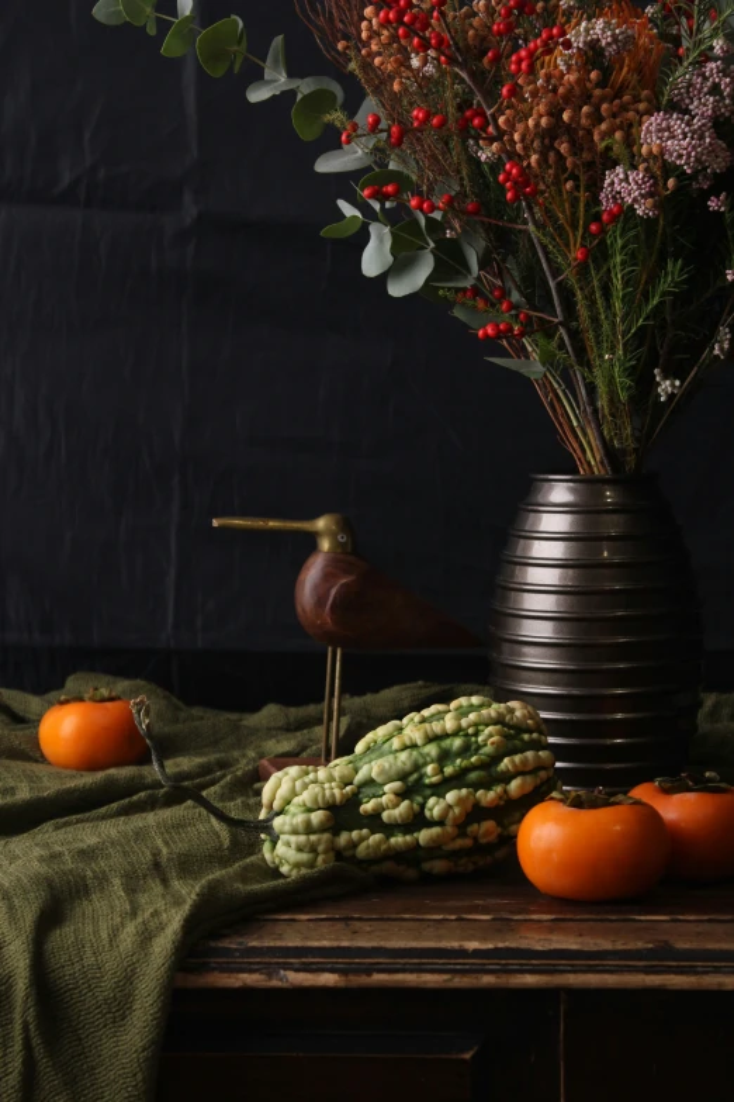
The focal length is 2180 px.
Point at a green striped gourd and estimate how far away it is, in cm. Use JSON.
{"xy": [415, 793], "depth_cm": 112.8}
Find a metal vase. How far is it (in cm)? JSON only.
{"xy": [601, 627], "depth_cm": 122.4}
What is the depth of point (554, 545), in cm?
124.1
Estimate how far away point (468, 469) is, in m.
1.637
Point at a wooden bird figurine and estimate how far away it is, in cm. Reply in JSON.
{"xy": [353, 605], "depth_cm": 130.8}
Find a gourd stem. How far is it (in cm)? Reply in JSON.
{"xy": [187, 790], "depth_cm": 112.5}
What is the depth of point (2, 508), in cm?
165.7
